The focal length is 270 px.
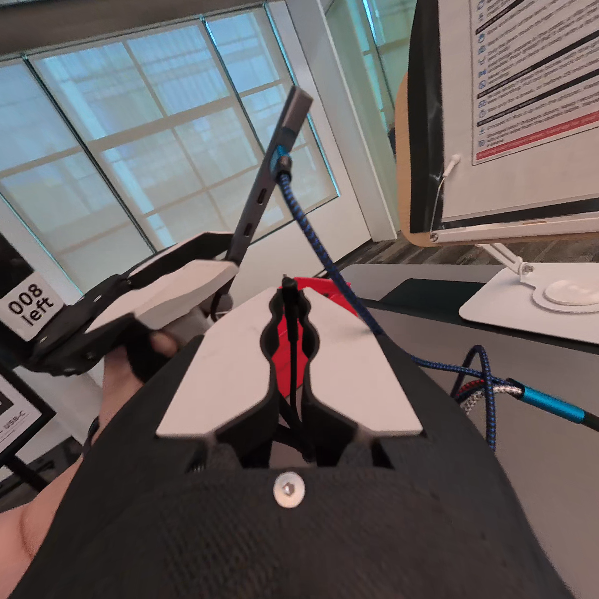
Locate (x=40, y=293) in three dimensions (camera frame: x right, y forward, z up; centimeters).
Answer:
(-18.0, 18.0, 0.4)

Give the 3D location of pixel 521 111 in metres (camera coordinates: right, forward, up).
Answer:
(0.210, 0.263, 0.178)

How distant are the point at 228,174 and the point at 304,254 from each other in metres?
1.203

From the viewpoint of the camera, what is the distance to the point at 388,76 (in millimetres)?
3675

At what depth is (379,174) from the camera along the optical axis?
3.398 m

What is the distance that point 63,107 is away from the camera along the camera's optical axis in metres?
2.179

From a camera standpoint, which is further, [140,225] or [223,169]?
[223,169]

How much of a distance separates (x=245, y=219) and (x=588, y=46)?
31.2 cm

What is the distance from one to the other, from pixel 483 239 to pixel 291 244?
2.946 metres

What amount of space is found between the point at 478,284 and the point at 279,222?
113.99 inches

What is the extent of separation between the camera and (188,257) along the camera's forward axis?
0.171 m

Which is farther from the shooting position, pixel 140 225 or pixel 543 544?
pixel 140 225

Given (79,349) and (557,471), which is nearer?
(79,349)

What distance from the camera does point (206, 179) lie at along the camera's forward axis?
2754 millimetres

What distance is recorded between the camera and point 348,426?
6.5cm

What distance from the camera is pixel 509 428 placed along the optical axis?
24.7 centimetres

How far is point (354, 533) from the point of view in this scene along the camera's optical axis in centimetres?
4.4
